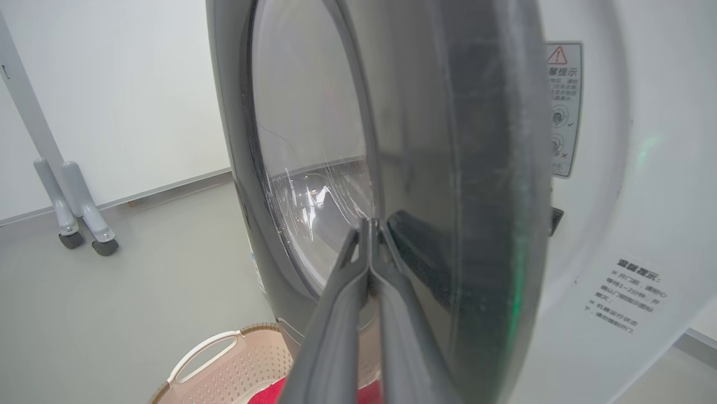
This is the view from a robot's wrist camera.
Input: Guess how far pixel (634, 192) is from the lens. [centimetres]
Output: ~11.6 centimetres
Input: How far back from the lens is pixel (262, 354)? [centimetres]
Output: ~42.8 centimetres
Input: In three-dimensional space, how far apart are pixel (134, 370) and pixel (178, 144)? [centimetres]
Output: ~66.4 centimetres
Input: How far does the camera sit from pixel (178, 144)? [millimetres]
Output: ~886 millimetres
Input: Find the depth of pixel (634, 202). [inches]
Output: ~4.6 inches
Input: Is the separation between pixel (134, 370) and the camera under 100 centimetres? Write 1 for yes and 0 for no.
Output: 1
